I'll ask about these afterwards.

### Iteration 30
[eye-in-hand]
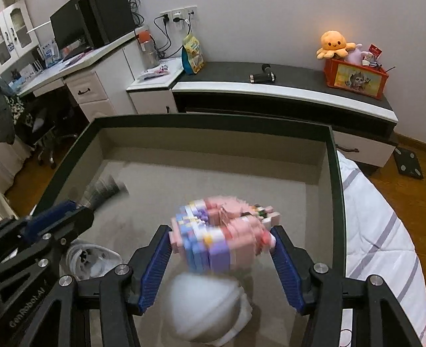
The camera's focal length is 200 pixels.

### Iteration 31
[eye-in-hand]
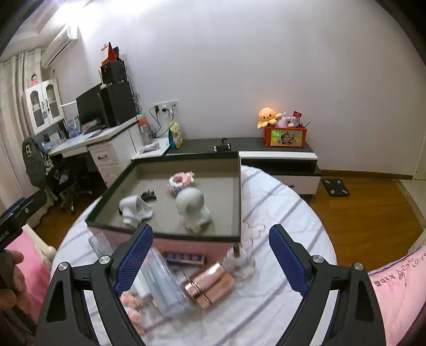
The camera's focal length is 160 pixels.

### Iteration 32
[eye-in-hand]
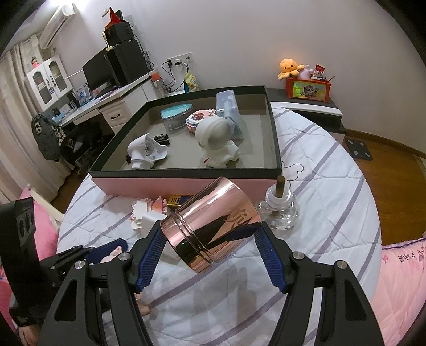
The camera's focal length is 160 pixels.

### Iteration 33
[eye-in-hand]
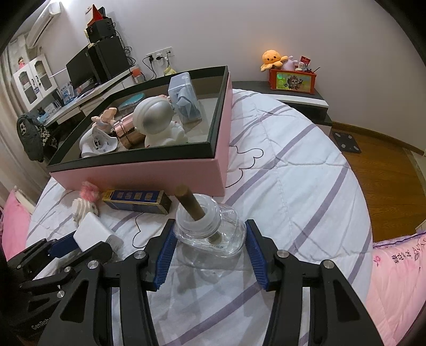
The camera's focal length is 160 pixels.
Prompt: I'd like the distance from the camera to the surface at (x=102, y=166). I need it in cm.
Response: Looking through the camera, the surface at (x=102, y=166) is about 13.3 centimetres away.

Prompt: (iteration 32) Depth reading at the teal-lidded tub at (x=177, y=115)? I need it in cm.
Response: The teal-lidded tub at (x=177, y=115) has a depth from the camera of 30.1 centimetres.

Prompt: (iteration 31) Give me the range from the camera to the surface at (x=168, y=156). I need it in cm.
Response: The image puts the surface at (x=168, y=156) at a depth of 40.5 centimetres.

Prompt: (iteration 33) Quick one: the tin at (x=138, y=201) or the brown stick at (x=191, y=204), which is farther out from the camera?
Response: When the brown stick at (x=191, y=204) and the tin at (x=138, y=201) are compared by camera distance, the farther is the tin.

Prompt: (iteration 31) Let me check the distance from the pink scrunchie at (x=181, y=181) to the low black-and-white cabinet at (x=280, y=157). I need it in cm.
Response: Going straight from the pink scrunchie at (x=181, y=181) to the low black-and-white cabinet at (x=280, y=157) covers 89.8 centimetres.

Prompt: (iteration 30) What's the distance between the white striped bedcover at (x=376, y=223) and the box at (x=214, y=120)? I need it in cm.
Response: The real-world distance between the white striped bedcover at (x=376, y=223) and the box at (x=214, y=120) is approximately 19.5 centimetres.

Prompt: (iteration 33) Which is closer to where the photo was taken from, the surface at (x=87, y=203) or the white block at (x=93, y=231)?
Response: Of the white block at (x=93, y=231) and the surface at (x=87, y=203), the one nearer the lens is the white block at (x=93, y=231).

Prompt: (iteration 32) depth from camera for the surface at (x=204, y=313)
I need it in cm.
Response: The range from the camera to the surface at (x=204, y=313) is 11.9 centimetres.

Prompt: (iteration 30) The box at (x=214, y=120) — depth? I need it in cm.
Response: From the lens, the box at (x=214, y=120) is about 19.8 centimetres away.

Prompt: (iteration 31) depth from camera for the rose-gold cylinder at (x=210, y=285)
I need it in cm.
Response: In camera coordinates, the rose-gold cylinder at (x=210, y=285) has a depth of 16.2 centimetres.

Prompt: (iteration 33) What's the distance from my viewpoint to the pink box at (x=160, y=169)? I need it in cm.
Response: The estimated depth of the pink box at (x=160, y=169) from the camera is 12.7 centimetres.

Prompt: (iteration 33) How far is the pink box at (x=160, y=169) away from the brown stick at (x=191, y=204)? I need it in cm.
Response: Going straight from the pink box at (x=160, y=169) to the brown stick at (x=191, y=204) covers 6.1 centimetres.

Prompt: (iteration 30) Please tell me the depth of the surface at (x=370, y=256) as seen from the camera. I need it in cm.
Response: Along the camera's viewing axis, the surface at (x=370, y=256) is 13.3 centimetres out.

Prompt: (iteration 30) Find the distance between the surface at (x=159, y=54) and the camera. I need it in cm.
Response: Seen from the camera, the surface at (x=159, y=54) lies at a depth of 119.2 centimetres.

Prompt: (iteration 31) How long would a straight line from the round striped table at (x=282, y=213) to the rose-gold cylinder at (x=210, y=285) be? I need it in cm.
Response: Straight-line distance, the round striped table at (x=282, y=213) to the rose-gold cylinder at (x=210, y=285): 18.4 centimetres.

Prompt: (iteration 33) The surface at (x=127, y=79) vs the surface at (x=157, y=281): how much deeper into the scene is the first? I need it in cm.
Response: The depth of the surface at (x=127, y=79) minus the depth of the surface at (x=157, y=281) comes out to 98.0 centimetres.

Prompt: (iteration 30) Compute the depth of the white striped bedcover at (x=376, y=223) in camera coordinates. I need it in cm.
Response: From where the picture was taken, the white striped bedcover at (x=376, y=223) is about 15.0 centimetres away.

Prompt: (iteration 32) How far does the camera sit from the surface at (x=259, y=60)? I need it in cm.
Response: The range from the camera to the surface at (x=259, y=60) is 96.7 centimetres.

